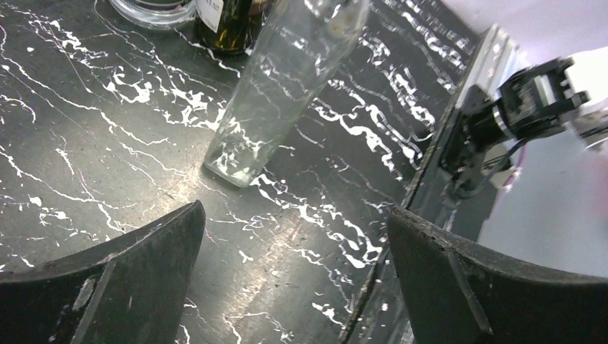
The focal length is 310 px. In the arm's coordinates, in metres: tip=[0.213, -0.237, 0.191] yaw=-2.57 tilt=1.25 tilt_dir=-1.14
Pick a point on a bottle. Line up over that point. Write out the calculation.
Bottle: at (229, 21)
Spot straight below the gripper: (224, 249)
Gap right in the image ≈ -0.026 m
Gap up in the image ≈ 0.220 m
Image right, in the arm's axes = (cos(yaw), sin(yaw)) = (cos(-2.57), sin(-2.57)) = (-0.841, -0.541)
Image up, in the arm's axes = (-sin(yaw), cos(yaw)) = (0.541, -0.841)
Move = gap right * image right + gap up * image up = -0.026 * (-0.841, -0.541) + 0.220 * (0.541, -0.841) = (0.141, -0.171) m
New position = tip + move = (0.213, -0.237) + (0.141, -0.171) = (0.354, -0.408) m
Length of the move = sqrt(0.141^2 + (-0.171)^2) = 0.222 m
Lined up to begin with (within 0.02 m)? 0.222 >= 0.02, so no
